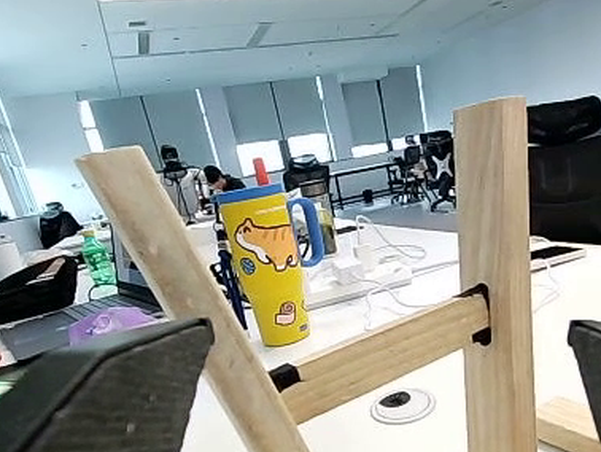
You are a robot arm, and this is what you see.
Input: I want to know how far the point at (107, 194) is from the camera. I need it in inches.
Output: Approximately 6.4in.
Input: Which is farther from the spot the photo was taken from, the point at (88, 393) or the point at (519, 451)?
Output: The point at (519, 451).
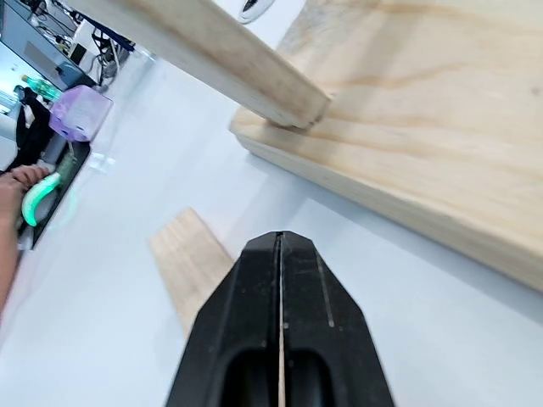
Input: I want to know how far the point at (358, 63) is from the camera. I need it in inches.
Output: Approximately 4.6in.
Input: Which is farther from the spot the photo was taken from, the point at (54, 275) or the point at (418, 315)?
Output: The point at (54, 275).
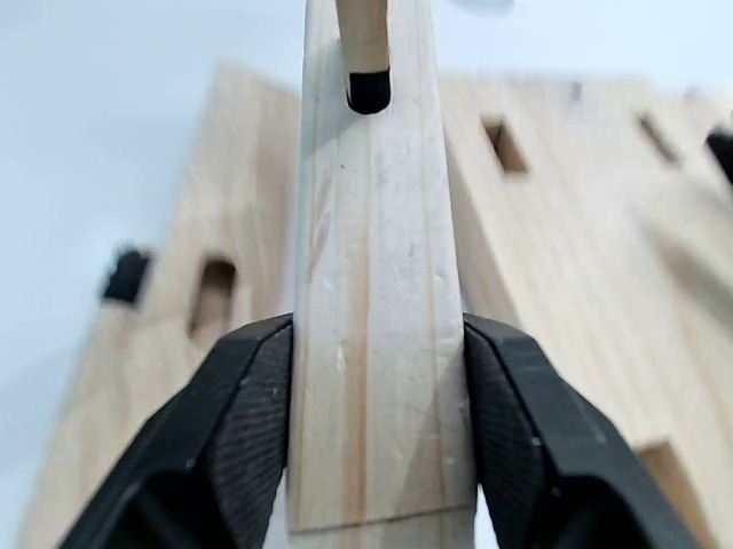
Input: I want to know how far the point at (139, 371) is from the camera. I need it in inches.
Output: Approximately 4.4in.
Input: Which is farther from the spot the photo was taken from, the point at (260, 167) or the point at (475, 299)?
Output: The point at (260, 167).
